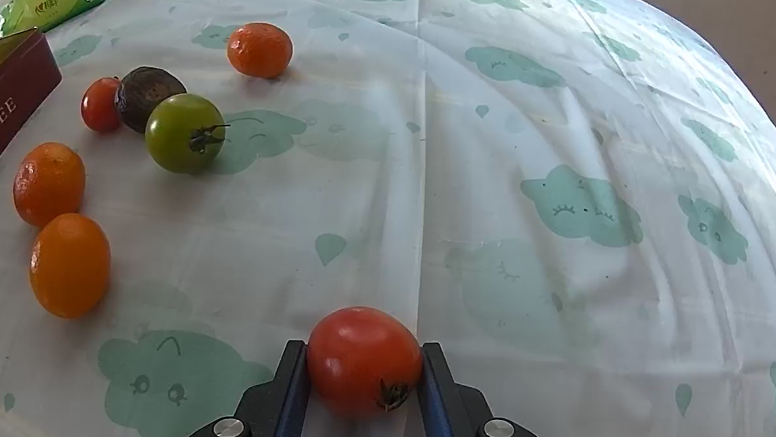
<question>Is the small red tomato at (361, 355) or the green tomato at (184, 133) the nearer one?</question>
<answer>The small red tomato</answer>
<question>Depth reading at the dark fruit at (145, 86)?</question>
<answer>17.3 centimeters</answer>
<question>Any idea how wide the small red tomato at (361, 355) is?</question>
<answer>3.2 centimeters</answer>
